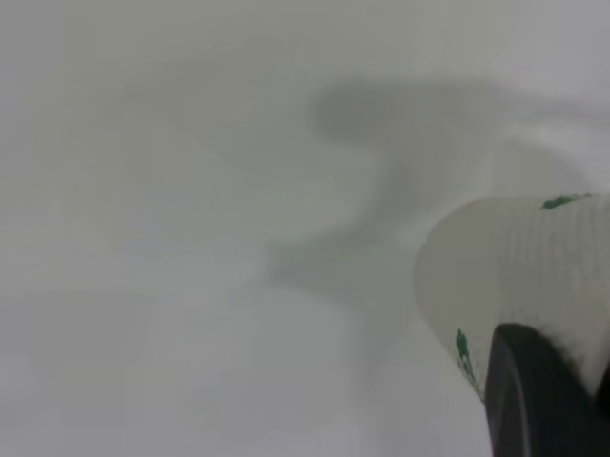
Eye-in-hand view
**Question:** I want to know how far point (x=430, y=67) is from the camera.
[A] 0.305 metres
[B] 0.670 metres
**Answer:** A

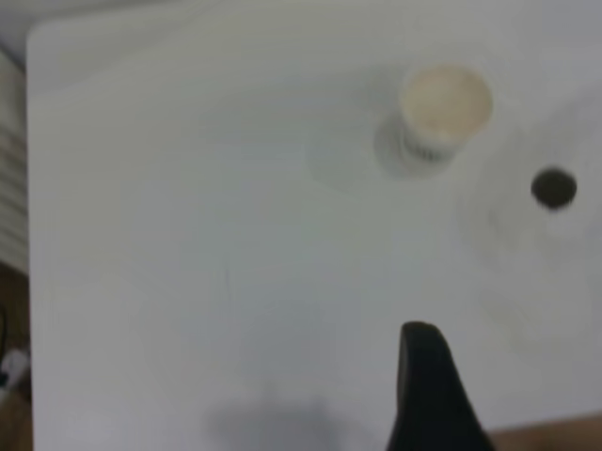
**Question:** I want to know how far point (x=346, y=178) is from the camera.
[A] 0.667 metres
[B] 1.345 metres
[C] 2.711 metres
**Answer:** A

